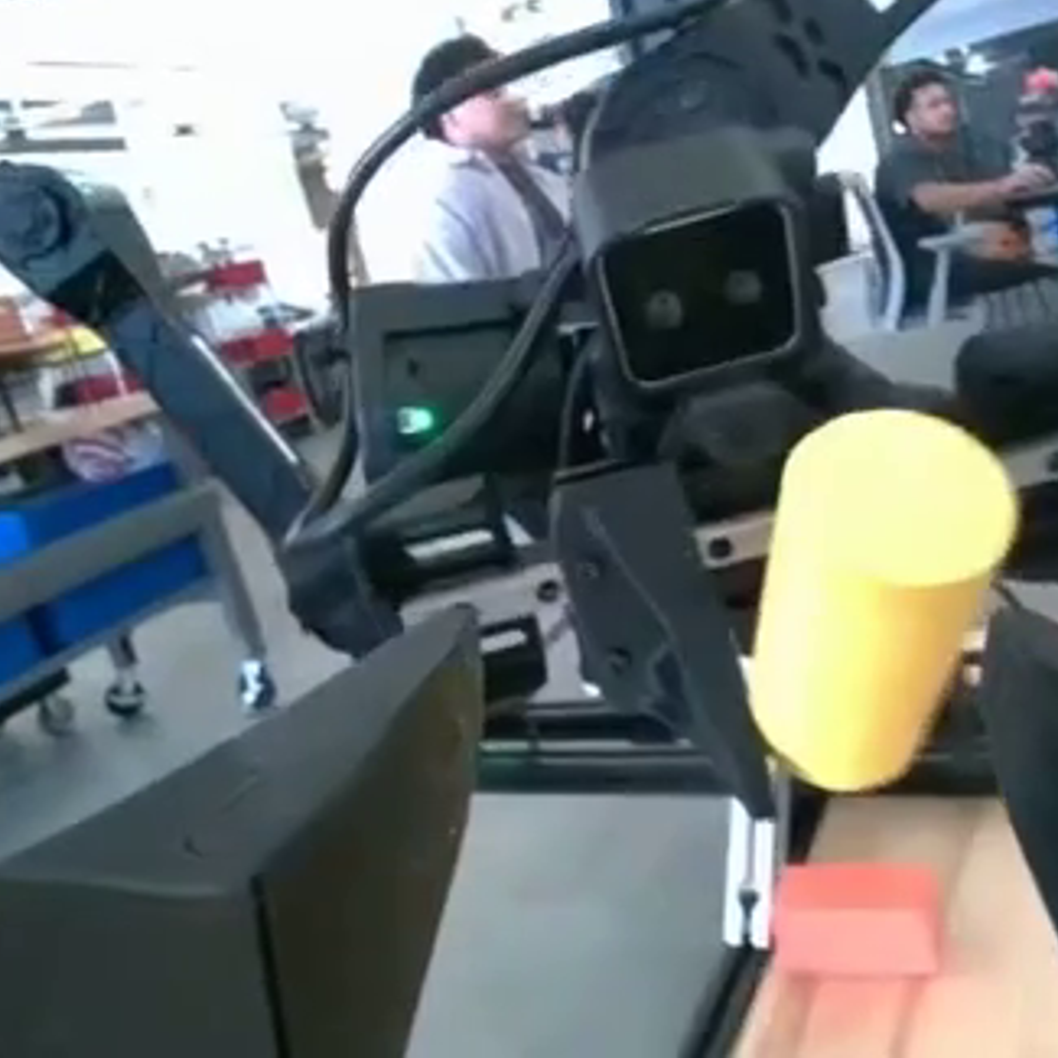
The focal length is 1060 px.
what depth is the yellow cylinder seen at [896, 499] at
approximately 127 millimeters
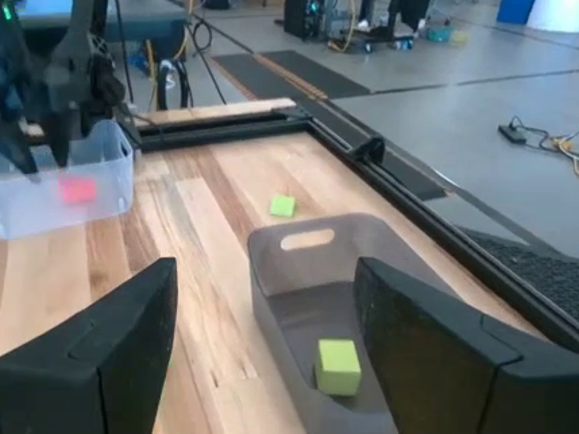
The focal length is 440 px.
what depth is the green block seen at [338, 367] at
approximately 337 millimeters
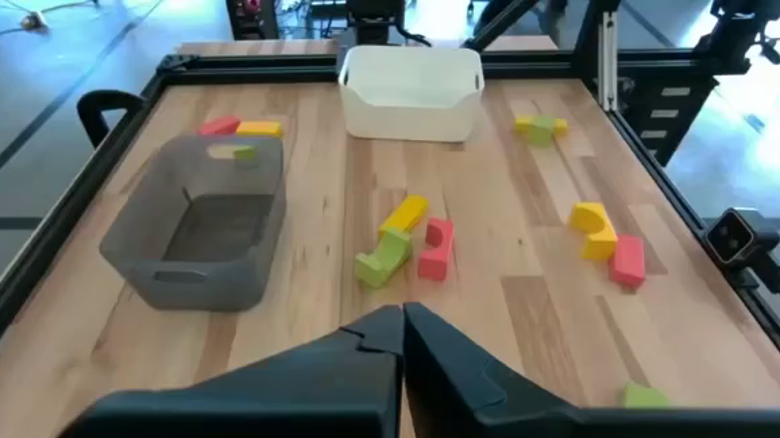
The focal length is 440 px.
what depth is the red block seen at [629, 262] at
approximately 440 millimeters
